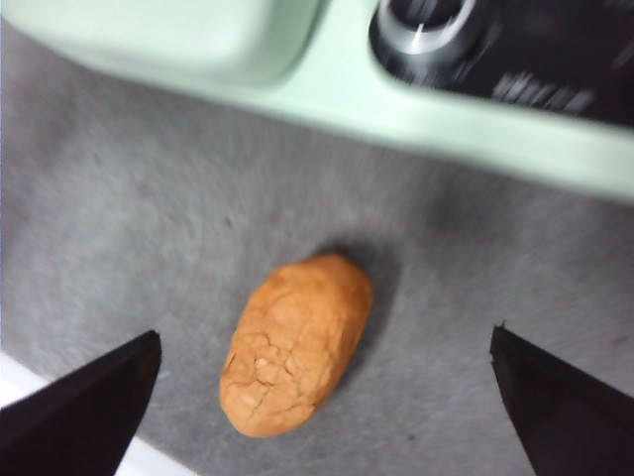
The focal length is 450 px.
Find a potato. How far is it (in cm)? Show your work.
Pixel: (302, 321)
Edge pixels: (246, 435), (336, 255)
Span in pixels = sqrt((336 - 246)^2 + (435 - 255)^2) = 201 px
Real span ≈ 8.7 cm
Distance = focal length * real span / span in pixels = 450 * 8.7 / 201 = 19.5 cm
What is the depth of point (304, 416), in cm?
18.9
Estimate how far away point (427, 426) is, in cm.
21.1
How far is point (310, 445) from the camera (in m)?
0.232
